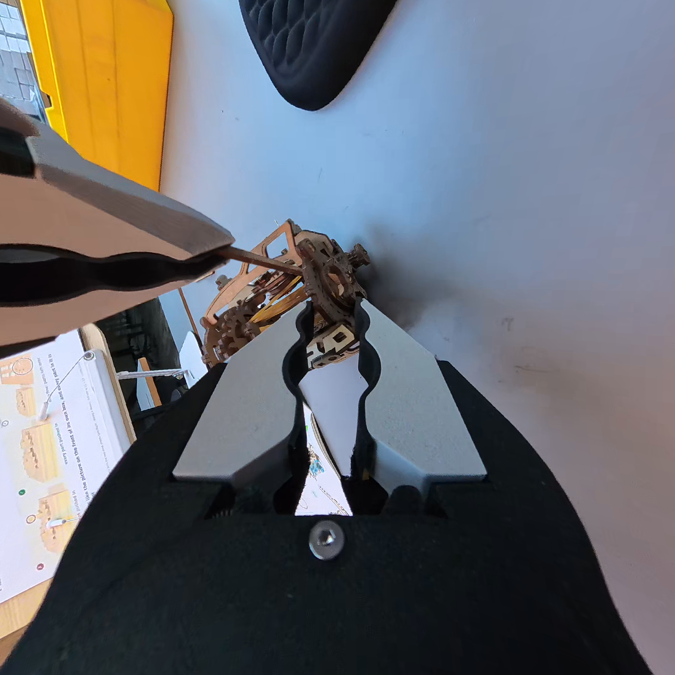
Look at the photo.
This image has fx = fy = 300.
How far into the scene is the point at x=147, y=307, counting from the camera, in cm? 444.9 cm.
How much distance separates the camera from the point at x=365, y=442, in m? 0.075 m.
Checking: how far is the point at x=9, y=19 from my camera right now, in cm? 197.9 cm.
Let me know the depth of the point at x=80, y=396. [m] 0.394 m.
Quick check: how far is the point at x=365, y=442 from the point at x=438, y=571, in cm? 3.1 cm.
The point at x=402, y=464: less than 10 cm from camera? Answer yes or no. Yes.
